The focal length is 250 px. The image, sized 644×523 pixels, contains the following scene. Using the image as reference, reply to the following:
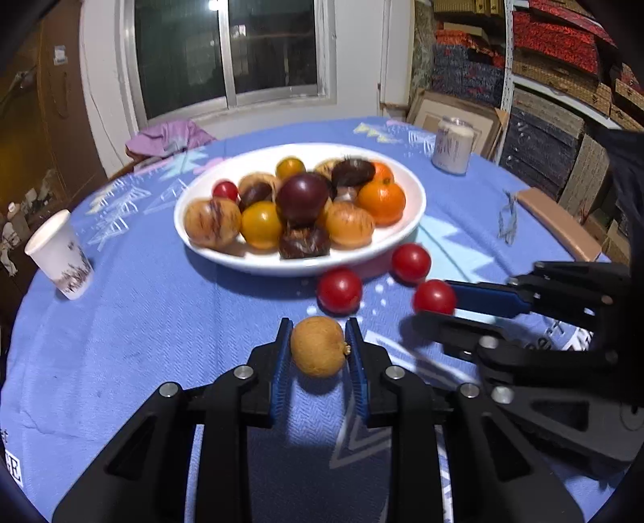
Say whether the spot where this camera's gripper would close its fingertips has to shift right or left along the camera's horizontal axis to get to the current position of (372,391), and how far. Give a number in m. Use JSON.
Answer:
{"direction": "right", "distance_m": 0.018}

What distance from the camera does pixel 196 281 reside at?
0.19 metres

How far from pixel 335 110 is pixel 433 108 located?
57.8cm

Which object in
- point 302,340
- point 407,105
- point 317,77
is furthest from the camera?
point 407,105

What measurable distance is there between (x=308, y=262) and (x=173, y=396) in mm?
108

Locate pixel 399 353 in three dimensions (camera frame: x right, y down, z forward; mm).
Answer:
(51, 56, 144)

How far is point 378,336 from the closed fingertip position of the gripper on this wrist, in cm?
4.8

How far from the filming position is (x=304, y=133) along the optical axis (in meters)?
0.48

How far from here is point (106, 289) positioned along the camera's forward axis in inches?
7.29

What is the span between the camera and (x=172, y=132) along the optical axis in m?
0.79

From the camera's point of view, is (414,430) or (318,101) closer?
(414,430)

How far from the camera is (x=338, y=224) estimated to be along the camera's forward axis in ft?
0.60

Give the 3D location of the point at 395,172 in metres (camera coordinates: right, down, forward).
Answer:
(0.092, -0.110, 0.272)

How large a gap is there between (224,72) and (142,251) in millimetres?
1298

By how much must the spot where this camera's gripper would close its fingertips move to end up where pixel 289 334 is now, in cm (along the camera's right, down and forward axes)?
(-1.3, -0.3, -2.1)

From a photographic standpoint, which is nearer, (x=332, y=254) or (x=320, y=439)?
(x=320, y=439)

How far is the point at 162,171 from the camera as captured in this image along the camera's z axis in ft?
1.30

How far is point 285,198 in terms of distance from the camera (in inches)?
6.59

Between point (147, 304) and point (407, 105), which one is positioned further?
point (407, 105)

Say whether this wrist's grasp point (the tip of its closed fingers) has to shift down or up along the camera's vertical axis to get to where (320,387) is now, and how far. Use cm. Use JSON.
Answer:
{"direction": "down", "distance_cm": 3.6}

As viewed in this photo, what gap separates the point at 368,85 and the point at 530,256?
1.45 metres

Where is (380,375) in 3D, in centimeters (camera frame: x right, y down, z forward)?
(2.1, 3.8, 7.7)

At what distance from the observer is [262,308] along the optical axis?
0.566 ft

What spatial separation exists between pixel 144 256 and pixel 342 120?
22.21 inches

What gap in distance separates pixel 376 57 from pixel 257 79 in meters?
0.70

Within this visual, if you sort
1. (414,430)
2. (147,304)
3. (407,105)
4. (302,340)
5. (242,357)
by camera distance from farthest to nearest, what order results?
(407,105)
(147,304)
(242,357)
(302,340)
(414,430)

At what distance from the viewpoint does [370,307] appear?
171 millimetres
